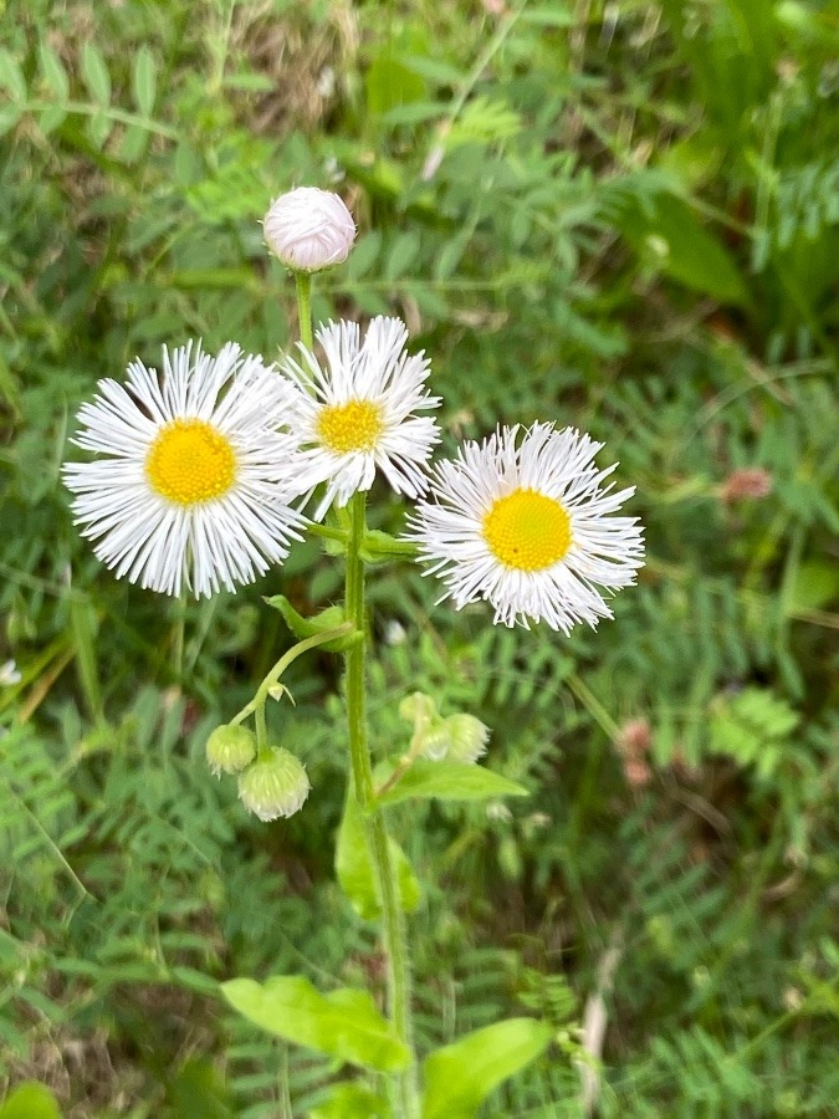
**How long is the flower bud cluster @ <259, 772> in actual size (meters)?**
close to 0.011 m

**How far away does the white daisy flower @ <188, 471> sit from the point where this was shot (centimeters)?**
It's roughly 14.7 cm from the lens.

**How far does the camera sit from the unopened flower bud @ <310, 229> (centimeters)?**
Maybe 14.0 cm.

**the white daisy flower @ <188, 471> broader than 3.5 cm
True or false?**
false

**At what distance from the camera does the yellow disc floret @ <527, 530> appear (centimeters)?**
I'd estimate 14.9 cm.

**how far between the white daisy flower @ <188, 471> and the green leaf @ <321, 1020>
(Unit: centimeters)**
Just about 6.0 cm.

